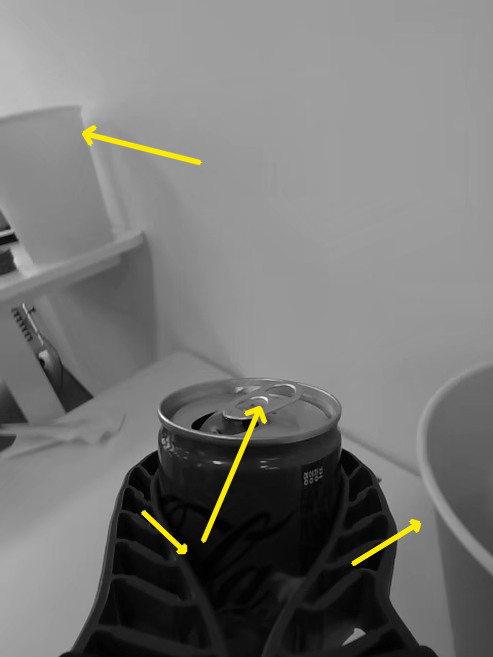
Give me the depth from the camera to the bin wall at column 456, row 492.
around 26.7 centimeters
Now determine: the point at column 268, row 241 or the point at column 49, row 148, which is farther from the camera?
the point at column 49, row 148
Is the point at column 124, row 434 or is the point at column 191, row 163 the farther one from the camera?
the point at column 124, row 434
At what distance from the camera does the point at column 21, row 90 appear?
around 91.0 centimeters
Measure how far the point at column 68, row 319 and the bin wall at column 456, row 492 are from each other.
around 138.2 centimeters
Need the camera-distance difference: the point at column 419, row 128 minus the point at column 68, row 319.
around -111.3 centimeters
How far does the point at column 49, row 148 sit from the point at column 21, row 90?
around 35.5 centimeters
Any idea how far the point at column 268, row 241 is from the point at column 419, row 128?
around 22.4 centimeters
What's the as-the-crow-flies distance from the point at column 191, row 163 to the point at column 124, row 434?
around 44.6 centimeters
